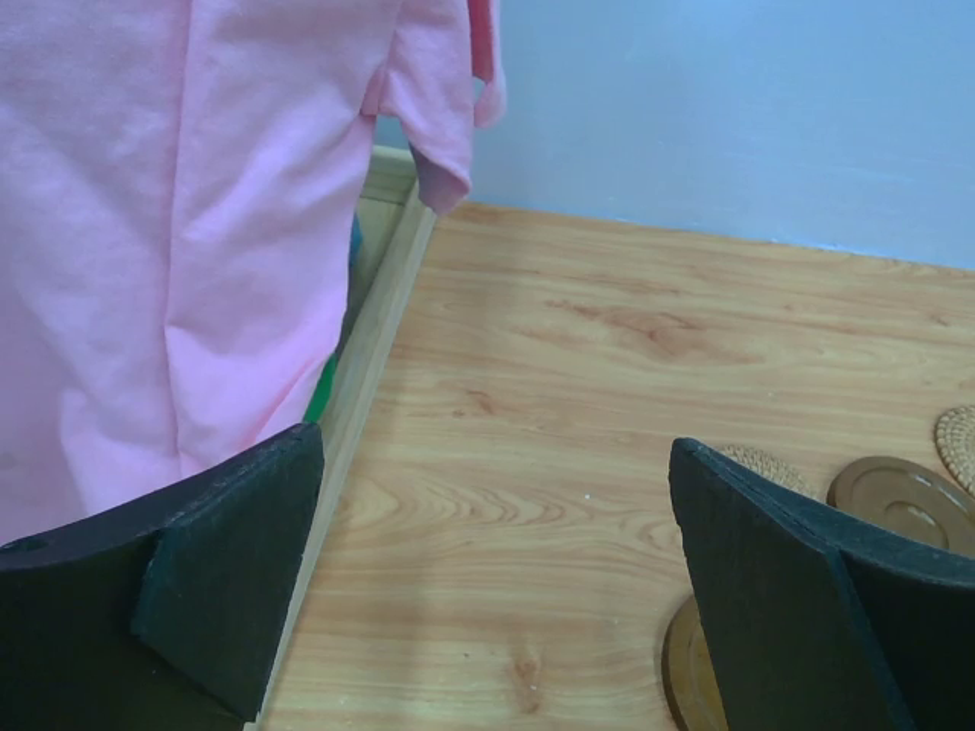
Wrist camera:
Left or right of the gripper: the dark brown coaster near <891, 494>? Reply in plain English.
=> From the hand's current position, the dark brown coaster near <891, 494> is to the right.
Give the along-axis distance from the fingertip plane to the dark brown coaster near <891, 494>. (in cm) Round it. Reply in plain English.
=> In the gripper's forward direction, the gap from the tips to the dark brown coaster near <891, 494> measures 12 centimeters.
